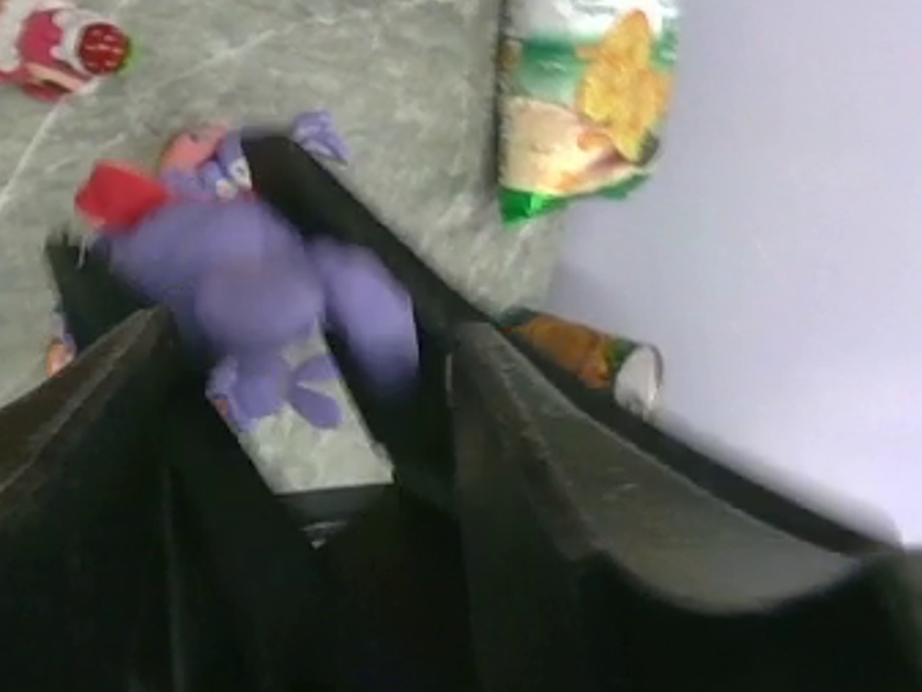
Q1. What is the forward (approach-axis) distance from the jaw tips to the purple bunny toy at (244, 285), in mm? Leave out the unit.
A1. 12

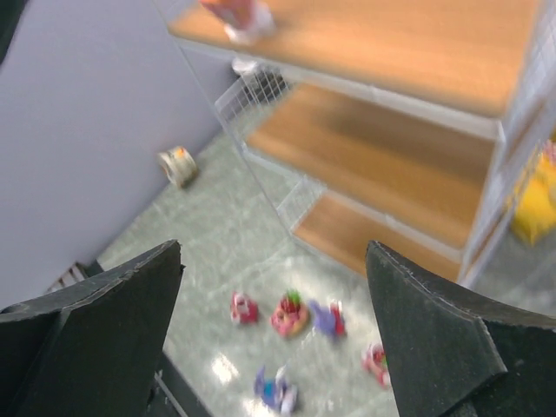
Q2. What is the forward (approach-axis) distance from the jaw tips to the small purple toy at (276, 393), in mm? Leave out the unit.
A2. 21

